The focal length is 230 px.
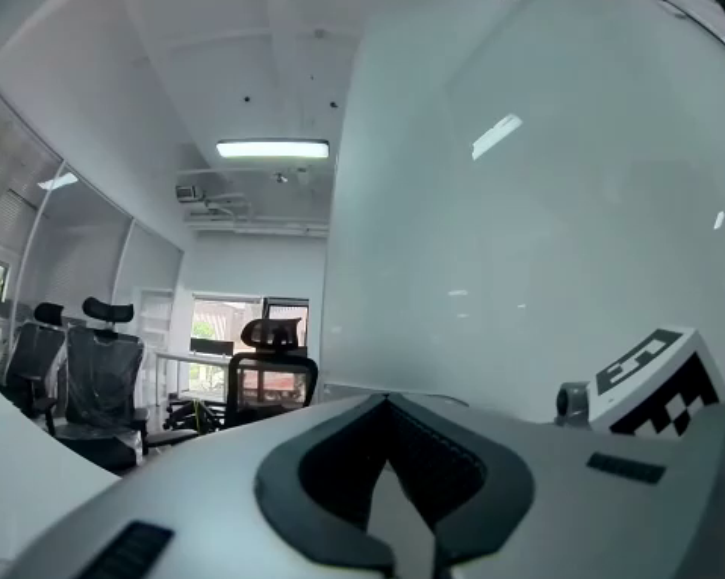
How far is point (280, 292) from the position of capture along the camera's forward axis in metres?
3.549

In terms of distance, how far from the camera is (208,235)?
353.7 cm

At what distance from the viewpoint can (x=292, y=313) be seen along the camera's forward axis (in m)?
3.578

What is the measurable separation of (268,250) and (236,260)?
1.851 feet

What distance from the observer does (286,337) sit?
0.952 metres

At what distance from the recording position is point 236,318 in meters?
3.530

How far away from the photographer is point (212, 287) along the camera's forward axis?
3.456 meters

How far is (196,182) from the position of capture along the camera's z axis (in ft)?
9.937

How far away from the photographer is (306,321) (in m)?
3.548

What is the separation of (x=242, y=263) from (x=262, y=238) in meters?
0.531

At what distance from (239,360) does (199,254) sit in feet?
11.401

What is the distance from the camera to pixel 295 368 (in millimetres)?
918

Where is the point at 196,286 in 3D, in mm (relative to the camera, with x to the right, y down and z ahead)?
(-2778, -42, 3418)

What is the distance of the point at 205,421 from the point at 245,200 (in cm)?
308.9

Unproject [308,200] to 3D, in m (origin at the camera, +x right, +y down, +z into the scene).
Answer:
(-0.912, -1.465, 3.599)

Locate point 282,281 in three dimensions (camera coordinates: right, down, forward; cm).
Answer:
(-128.1, -11.8, 358.0)

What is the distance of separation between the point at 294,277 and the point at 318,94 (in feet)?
8.347

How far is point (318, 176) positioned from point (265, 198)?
0.990 meters
